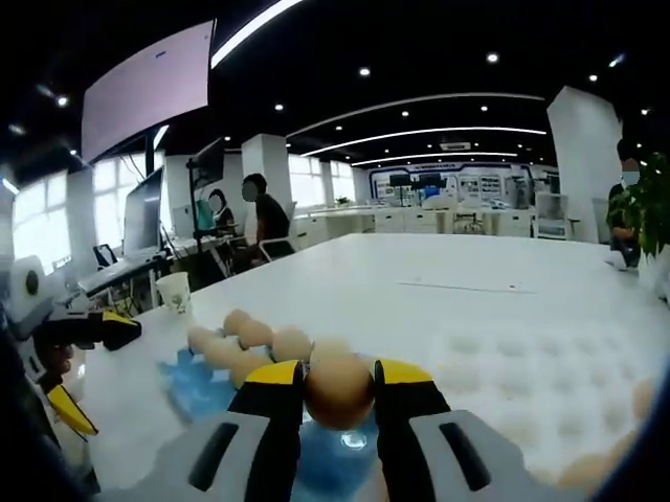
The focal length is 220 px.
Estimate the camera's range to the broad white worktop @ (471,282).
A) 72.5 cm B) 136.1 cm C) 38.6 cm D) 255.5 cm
C)
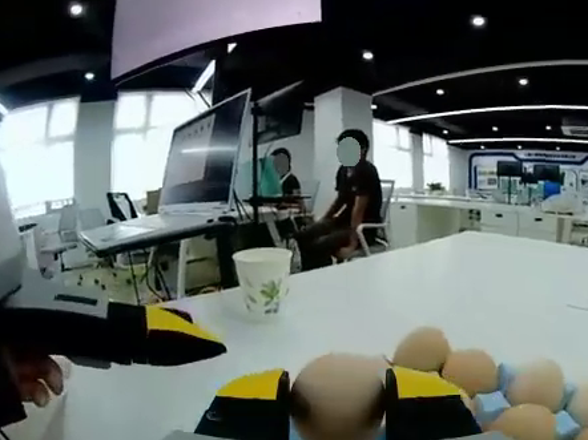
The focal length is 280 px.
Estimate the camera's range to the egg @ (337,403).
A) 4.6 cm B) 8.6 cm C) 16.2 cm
B)
